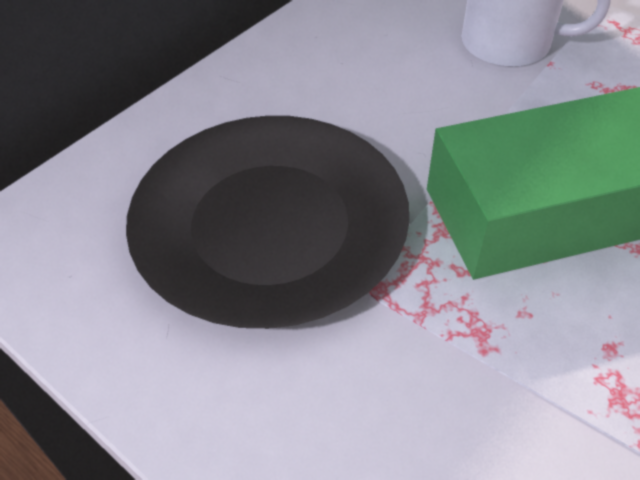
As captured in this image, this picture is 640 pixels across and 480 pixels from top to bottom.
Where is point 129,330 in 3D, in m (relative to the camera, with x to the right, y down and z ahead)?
(-0.120, 0.057, 0.440)

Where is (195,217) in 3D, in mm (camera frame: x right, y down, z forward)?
(-88, -16, 491)

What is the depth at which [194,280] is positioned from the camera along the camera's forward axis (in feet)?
1.471

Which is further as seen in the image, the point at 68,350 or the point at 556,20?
the point at 556,20

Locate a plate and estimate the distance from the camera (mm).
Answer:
(267,222), 487 mm

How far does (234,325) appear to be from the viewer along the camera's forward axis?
41.9 cm

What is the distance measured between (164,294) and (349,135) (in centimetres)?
18.6

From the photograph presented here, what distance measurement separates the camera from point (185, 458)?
38.7cm

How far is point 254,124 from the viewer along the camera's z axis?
1.753 feet

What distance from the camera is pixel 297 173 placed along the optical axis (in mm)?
517

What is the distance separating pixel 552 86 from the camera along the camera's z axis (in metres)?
0.582

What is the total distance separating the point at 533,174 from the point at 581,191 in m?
0.030

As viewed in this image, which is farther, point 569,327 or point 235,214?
point 235,214

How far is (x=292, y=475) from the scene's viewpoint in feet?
1.246

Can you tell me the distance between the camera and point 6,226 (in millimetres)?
497

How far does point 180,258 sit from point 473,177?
0.197m

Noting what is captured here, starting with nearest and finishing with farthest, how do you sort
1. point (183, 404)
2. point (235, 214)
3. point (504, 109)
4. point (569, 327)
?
1. point (183, 404)
2. point (569, 327)
3. point (235, 214)
4. point (504, 109)

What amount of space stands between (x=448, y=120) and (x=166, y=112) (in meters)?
0.230
